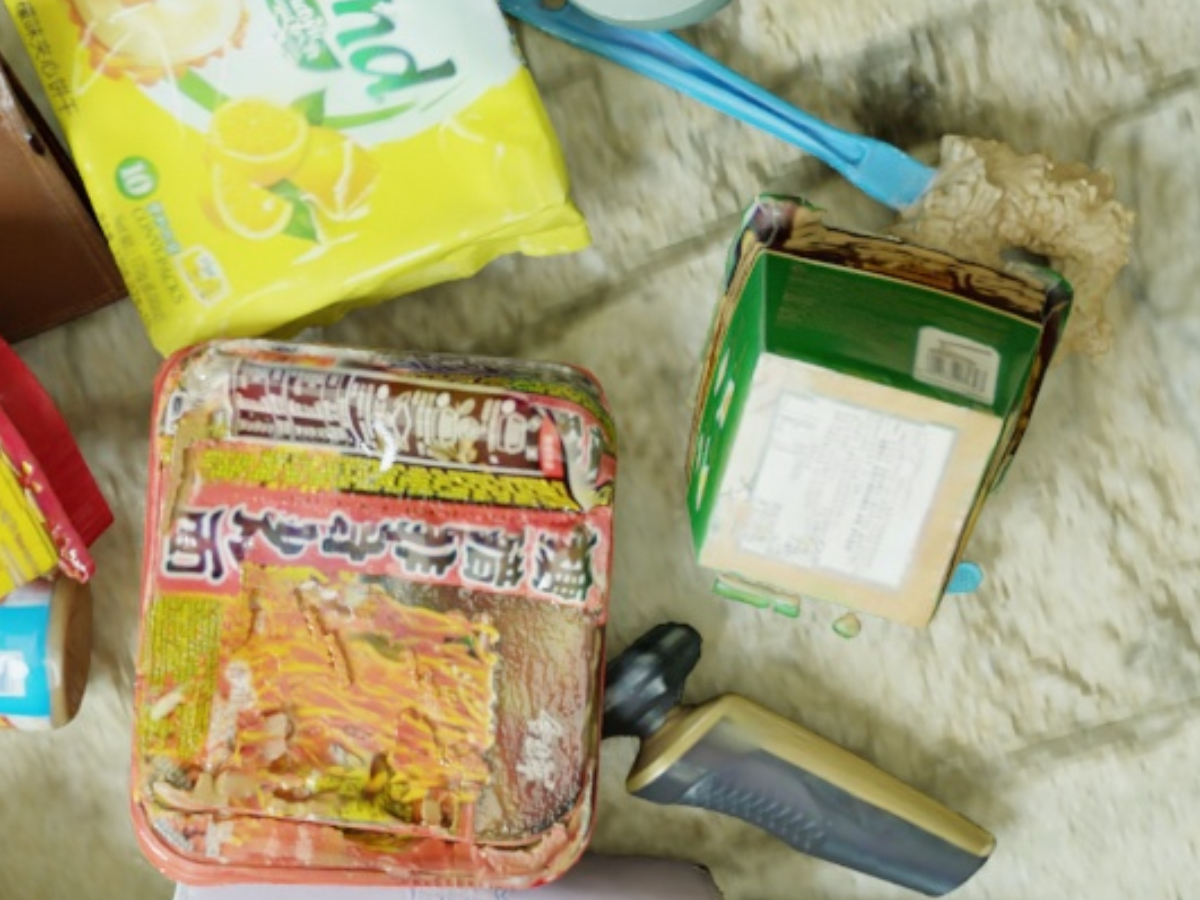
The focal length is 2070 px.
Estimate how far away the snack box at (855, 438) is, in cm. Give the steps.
Edge pixels: (897, 239), (788, 614)
Real span ≈ 13.1 cm
Span in pixels = √((897 - 788)² + (614 - 239)²) = 391 px
Depth = focal length · real span / span in pixels = 2070 · 13.1 / 391 = 69.4 cm
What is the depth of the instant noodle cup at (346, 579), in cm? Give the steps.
Edge pixels: (371, 350), (371, 884)
Real span ≈ 18.8 cm
Span in pixels = 884 - 350 = 534 px
Depth = focal length · real span / span in pixels = 2070 · 18.8 / 534 = 72.9 cm
